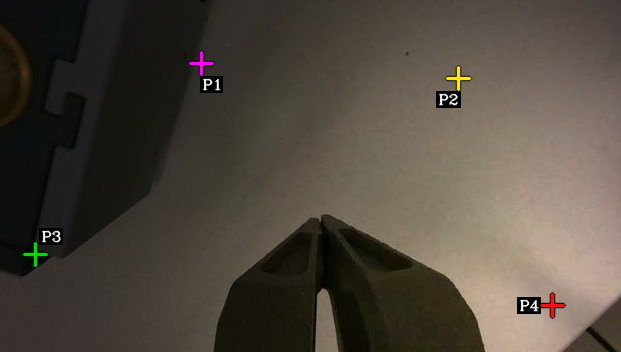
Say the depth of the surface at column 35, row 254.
11.3 centimeters
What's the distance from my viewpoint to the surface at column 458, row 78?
19.6 centimeters
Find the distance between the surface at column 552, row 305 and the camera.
23.1 centimeters
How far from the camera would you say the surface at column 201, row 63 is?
18.7 centimeters
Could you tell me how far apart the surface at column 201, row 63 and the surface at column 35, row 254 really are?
11.7 centimeters
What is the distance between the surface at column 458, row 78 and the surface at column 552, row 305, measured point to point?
15.6 centimeters
